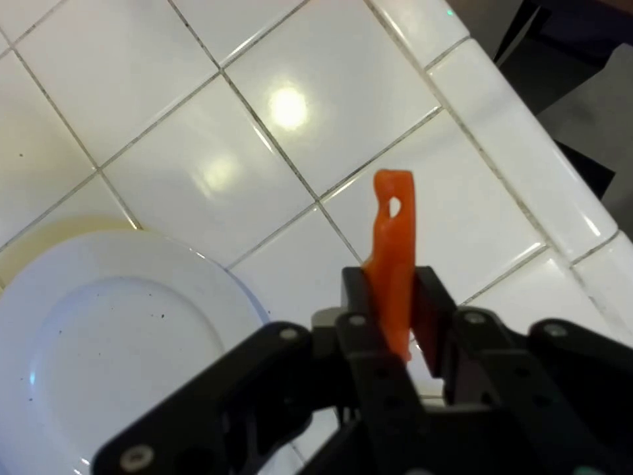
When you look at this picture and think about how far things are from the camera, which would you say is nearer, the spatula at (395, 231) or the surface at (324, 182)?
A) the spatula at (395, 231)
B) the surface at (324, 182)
A
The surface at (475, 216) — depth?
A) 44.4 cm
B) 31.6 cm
B
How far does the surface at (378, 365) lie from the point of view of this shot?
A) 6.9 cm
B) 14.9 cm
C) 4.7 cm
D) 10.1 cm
D
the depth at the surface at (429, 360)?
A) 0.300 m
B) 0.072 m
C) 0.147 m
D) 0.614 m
C
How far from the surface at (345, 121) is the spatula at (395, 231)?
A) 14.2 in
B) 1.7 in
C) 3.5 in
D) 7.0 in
D
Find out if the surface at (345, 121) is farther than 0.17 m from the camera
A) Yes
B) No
A
